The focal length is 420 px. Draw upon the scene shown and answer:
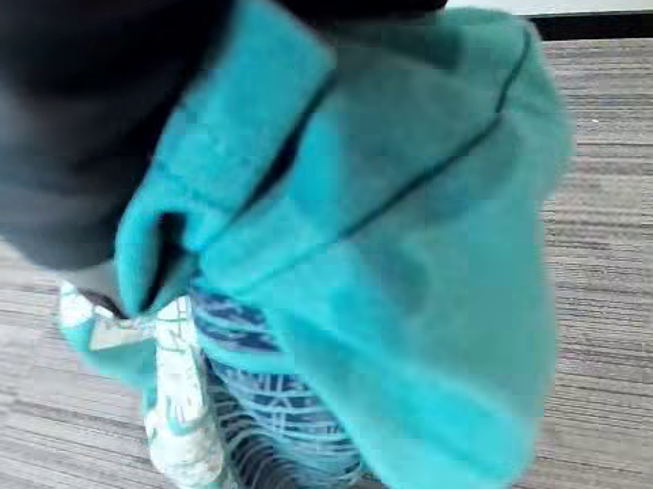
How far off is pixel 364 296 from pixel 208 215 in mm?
26

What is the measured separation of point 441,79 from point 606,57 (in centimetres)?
73.8

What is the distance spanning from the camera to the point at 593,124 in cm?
62.9

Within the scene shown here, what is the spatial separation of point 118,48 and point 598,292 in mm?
634

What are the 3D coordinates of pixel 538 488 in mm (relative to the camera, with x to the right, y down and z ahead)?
(235, 273, 501)

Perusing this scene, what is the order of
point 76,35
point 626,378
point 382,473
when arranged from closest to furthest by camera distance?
point 76,35
point 382,473
point 626,378

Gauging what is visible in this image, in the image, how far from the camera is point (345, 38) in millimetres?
65

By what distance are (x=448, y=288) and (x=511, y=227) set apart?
0.014 metres

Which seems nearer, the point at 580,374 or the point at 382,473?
the point at 382,473

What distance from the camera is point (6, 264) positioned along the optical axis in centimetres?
68.1

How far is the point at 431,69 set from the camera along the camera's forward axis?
0.212 feet

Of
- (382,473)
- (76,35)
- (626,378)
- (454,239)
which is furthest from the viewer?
(626,378)

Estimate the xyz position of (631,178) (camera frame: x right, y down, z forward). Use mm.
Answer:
(399, -87, 604)

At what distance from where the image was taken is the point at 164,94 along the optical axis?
57 mm

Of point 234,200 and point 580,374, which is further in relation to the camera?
point 580,374

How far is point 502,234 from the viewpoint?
0.230 ft

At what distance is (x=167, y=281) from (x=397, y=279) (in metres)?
0.038

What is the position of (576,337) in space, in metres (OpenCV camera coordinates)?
(0.301, 0.113, 0.552)

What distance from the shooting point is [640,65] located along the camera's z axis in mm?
641

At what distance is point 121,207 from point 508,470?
0.079 m

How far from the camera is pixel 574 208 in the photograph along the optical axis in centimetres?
60.1

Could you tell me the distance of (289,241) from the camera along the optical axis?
6.2cm

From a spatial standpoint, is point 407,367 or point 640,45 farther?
point 640,45
